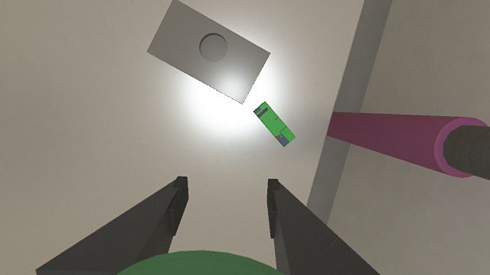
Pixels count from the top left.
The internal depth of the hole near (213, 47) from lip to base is 1.2 centimetres.
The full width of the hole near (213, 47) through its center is 3.9 centimetres.
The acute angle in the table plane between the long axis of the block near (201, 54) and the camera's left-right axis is 29°.
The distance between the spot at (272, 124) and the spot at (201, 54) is 13.9 centimetres.
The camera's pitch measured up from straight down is 6°.
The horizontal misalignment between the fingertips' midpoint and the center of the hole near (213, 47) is 13.3 centimetres.
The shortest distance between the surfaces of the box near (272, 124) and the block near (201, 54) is 1.8 centimetres.
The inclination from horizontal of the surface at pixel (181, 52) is 0°.
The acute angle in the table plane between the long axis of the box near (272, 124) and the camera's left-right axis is 49°.
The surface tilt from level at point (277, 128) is 0°.
